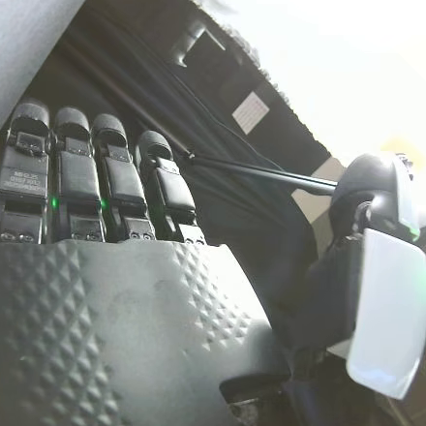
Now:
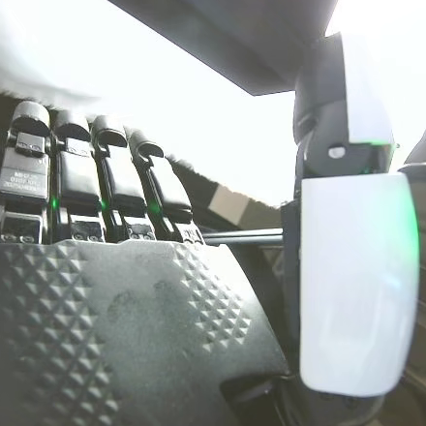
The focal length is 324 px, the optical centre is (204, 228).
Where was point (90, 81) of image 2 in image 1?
[241, 5]
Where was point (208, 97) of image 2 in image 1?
[328, 50]
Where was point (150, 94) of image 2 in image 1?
[282, 31]
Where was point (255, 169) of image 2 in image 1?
[344, 131]
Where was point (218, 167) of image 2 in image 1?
[314, 115]
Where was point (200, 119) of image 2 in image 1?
[315, 67]
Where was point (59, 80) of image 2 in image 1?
out of view
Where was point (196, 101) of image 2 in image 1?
[317, 50]
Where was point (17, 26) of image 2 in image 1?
out of view
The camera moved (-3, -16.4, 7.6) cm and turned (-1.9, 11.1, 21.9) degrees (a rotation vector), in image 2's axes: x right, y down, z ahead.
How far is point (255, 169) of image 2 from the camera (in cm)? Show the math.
Match in image 1: (344, 131)
Lens distortion: small
Corrected for the turn = (344, 131) rotated by (1.9, -11.1, -21.9) degrees = (232, 92)
Parallax in y = 92 - 169 = -77 px
Pixels from centre = 92 - 228 = -136 px
Depth = (focal length * move down - pixels from centre * move ahead) / parallax = (324 * (-16.4) - (-136) * 7.6) / (-77) = (-5313.6 - (-1033.6)) / (-77) = -4280 / (-77) = 55.6 cm
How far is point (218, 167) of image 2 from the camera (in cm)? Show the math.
Match in image 1: (314, 115)
Lens distortion: small
Corrected for the turn = (314, 115) rotated by (1.9, -11.1, -21.9) degrees = (200, 86)
Parallax in y = 86 - 167 = -81 px
Pixels from centre = 86 - 228 = -142 px
Depth = (focal length * move down - pixels from centre * move ahead) / parallax = (324 * (-16.4) - (-142) * 7.6) / (-81) = (-5313.6 - (-1079.2)) / (-81) = -4234.4 / (-81) = 52.3 cm
